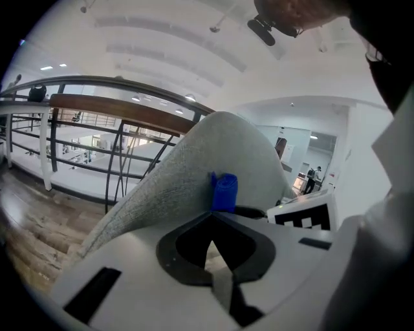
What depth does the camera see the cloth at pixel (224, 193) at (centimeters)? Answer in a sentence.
I'd estimate 16.9 centimeters.

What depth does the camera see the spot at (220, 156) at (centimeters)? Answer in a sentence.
I'd estimate 17.4 centimeters.

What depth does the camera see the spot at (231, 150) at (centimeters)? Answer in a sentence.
I'd estimate 19.0 centimeters.

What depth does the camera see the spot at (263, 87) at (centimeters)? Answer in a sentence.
I'd estimate 195.8 centimeters.

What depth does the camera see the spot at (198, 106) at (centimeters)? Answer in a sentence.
I'd estimate 78.1 centimeters.

